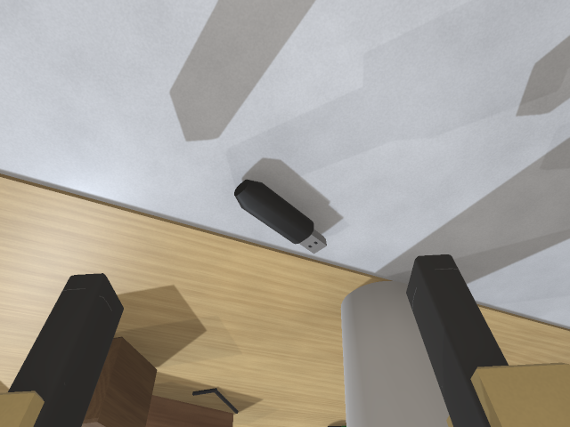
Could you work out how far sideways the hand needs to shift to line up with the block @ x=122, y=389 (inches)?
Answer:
left by 4
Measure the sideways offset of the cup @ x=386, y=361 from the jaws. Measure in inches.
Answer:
right by 2
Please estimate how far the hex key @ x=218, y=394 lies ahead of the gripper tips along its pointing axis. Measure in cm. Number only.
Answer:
5
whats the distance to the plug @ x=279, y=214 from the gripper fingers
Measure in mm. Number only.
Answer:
32
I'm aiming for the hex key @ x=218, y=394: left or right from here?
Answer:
left
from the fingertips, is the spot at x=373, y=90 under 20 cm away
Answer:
yep
